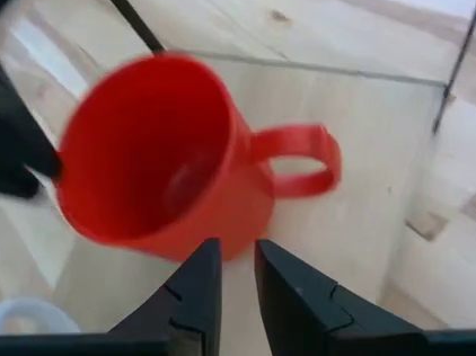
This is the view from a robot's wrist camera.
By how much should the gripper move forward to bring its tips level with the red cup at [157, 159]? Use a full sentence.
In the gripper's forward direction, the gap from the tips to the red cup at [157, 159] measures 10.6 cm.
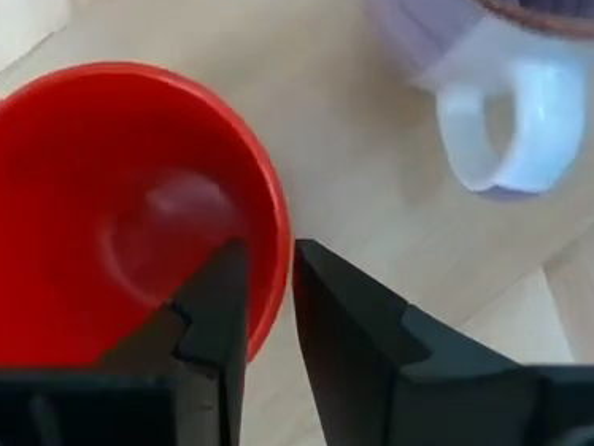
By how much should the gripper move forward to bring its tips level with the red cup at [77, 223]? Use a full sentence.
In the gripper's forward direction, the gap from the tips to the red cup at [77, 223] measures 5.5 cm.
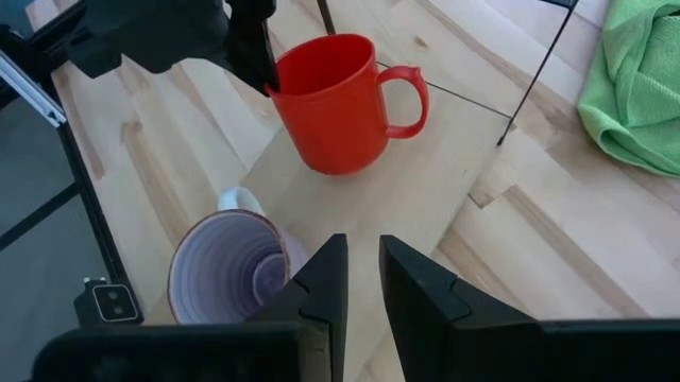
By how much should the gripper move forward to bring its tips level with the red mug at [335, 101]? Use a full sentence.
In the gripper's forward direction, the gap from the tips to the red mug at [335, 101] measures 14.8 cm.
